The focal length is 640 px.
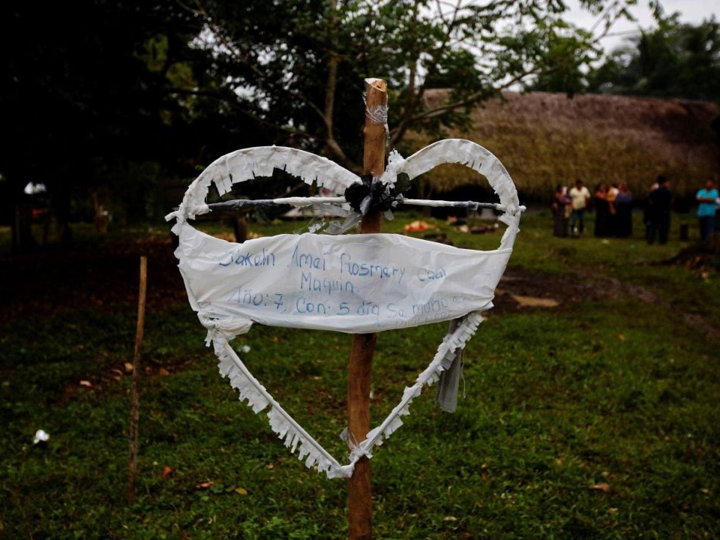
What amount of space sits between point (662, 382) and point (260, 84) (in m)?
5.16

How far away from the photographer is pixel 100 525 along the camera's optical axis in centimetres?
354

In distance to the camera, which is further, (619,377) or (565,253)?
(565,253)

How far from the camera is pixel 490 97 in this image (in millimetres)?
6836

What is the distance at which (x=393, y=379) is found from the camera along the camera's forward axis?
5766mm

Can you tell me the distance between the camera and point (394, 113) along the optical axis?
750 cm

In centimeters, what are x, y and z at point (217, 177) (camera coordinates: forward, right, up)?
(235, -52, 34)

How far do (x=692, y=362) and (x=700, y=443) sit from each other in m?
1.80

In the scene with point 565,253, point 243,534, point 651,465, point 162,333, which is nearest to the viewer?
point 243,534

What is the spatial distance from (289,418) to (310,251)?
67 centimetres

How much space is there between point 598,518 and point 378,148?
266 cm

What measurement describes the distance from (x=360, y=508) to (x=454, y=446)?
75.8 inches

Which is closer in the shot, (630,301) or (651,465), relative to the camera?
(651,465)

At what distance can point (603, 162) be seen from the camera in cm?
2056

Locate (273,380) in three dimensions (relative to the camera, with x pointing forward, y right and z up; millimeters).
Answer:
(5648, -765, -977)

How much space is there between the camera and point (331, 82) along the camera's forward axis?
658cm

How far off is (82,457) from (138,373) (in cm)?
89

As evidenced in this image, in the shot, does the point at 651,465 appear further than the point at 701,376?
No

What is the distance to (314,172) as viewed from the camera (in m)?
2.44

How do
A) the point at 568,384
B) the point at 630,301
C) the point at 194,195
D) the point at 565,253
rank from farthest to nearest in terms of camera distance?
the point at 565,253 > the point at 630,301 > the point at 568,384 > the point at 194,195

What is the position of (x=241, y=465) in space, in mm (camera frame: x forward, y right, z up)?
(4242, -784, -1296)

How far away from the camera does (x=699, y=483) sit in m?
4.16

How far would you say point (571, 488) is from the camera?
406 centimetres
